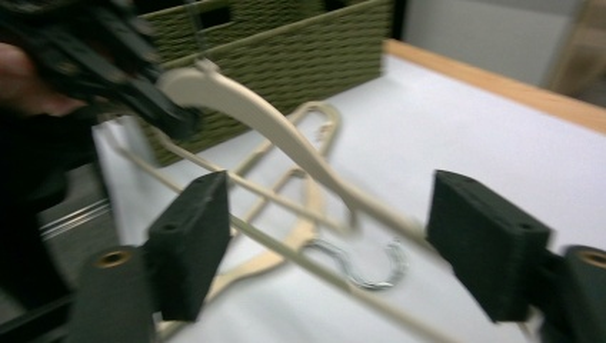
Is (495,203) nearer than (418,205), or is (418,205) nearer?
(495,203)

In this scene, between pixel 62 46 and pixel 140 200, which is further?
pixel 140 200

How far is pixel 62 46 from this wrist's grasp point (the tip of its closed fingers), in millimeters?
162

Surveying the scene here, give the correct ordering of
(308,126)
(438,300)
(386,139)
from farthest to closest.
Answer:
(308,126), (386,139), (438,300)

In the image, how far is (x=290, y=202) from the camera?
0.322m

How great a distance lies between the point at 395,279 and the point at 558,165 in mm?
225

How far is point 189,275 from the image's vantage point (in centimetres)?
7.0

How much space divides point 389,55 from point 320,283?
491 millimetres

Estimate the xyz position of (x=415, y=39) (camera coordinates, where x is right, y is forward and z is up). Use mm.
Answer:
(598, 1638, 700)

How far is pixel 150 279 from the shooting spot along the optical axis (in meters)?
0.065

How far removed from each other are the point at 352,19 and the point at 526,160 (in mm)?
277

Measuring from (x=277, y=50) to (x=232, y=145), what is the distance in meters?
0.134

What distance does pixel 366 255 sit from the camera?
0.269m

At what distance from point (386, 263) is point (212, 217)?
0.691 feet

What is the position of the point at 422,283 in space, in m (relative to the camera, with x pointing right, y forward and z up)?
(0.095, 0.245, -0.089)

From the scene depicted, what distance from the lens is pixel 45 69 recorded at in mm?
166

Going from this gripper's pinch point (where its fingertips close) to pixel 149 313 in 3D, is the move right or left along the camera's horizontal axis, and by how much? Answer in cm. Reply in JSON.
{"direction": "left", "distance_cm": 3.5}

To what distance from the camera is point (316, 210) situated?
30.7 centimetres

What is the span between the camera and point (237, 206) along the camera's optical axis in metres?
0.329

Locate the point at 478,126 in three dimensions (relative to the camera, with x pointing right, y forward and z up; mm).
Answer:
(219, 385, 56)

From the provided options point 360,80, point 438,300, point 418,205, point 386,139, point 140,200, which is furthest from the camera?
point 360,80

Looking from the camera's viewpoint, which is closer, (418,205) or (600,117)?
(418,205)

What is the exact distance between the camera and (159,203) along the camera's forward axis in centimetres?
34.4

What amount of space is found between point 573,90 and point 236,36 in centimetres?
161.7

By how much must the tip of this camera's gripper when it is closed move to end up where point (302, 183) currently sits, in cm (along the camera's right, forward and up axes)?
(-0.9, 23.1, -0.7)

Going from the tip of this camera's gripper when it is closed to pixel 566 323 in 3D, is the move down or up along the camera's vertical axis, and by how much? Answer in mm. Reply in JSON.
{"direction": "down", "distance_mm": 22}

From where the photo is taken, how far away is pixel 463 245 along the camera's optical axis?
8.2cm
